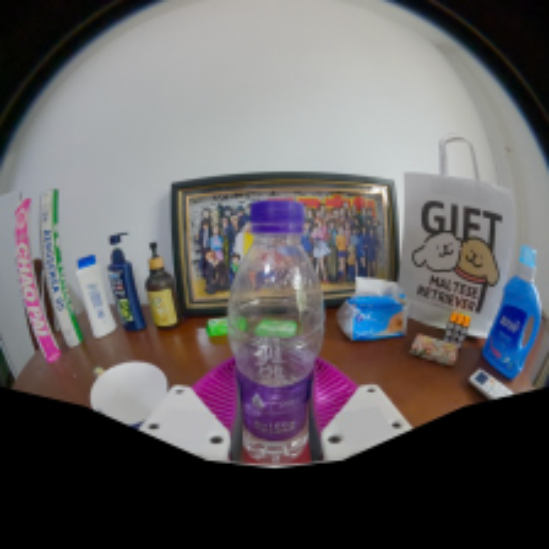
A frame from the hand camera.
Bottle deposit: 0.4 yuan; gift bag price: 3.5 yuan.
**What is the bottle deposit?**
0.4 yuan

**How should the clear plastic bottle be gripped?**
Grip it gently around the body so the thin plastic isn't crushed.

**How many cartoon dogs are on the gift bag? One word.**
Two

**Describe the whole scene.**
A clear plastic bottle with a purple cap and label stands in front of the camera, between the gripper's jaws. Behind it, a brown table holds a framed group photo, several bottles, a tissue pack and a white gift bag with cartoon dogs. The wall behind is plain and pale.

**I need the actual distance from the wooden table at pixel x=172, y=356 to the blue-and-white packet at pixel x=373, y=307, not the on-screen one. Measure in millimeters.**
403 mm

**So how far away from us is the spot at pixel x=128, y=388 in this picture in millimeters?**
161 mm

